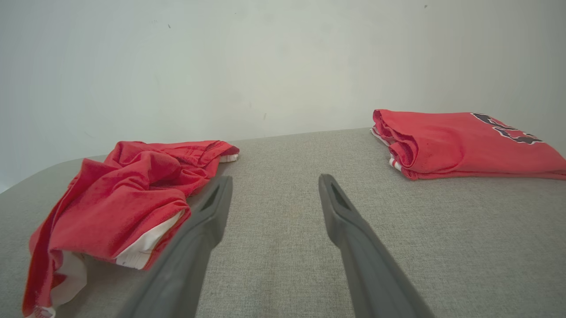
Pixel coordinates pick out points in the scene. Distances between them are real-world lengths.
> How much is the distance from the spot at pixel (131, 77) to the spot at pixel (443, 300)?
roughly 756 mm
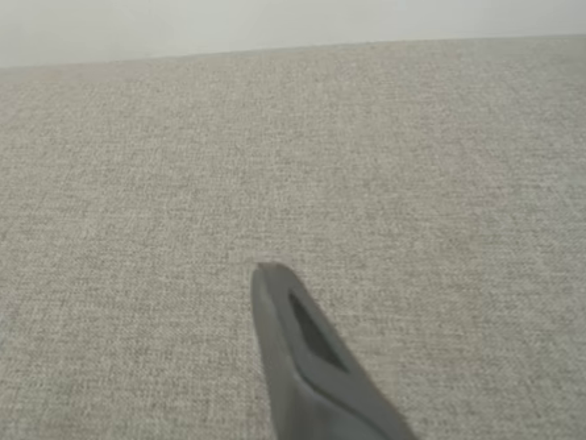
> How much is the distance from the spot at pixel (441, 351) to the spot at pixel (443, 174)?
roughly 77 mm
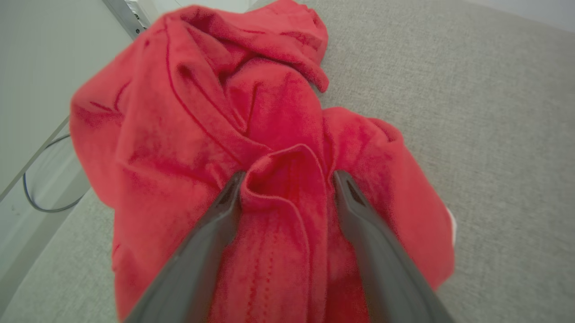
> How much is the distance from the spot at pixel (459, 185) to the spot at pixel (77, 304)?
roughly 220 mm
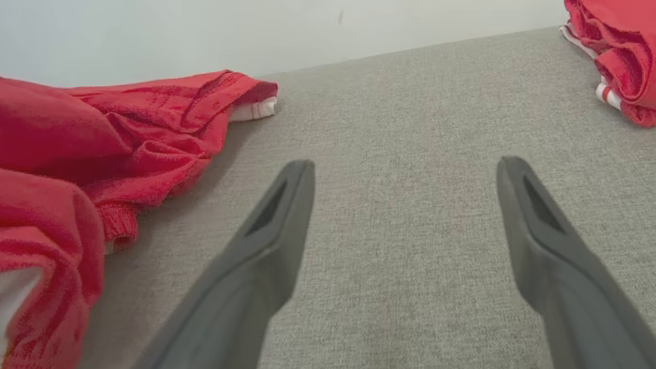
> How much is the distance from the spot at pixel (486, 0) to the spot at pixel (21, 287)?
roughly 515 mm
